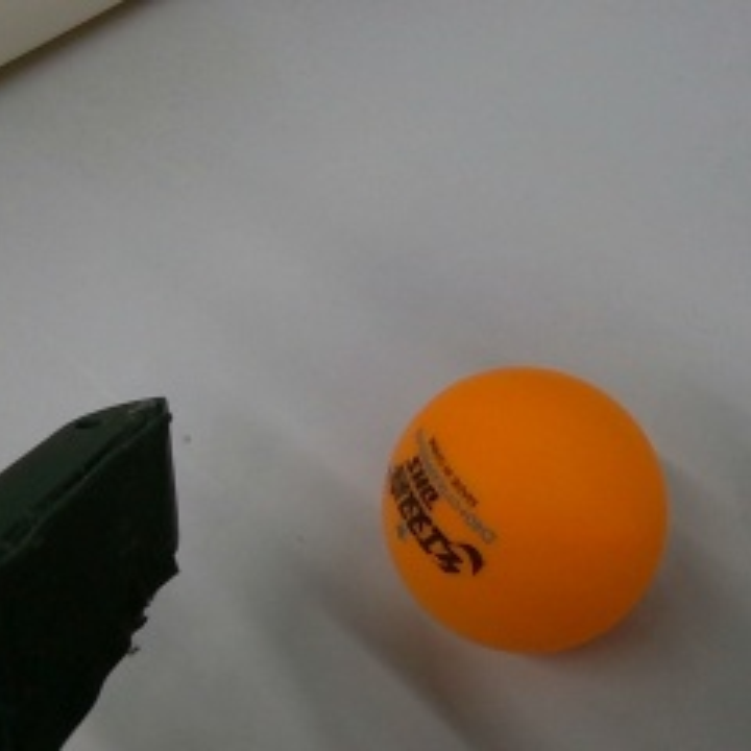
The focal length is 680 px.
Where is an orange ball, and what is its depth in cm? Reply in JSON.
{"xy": [527, 508], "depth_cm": 8.2}
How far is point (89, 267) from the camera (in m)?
0.15
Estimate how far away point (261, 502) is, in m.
0.12
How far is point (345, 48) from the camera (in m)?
0.20
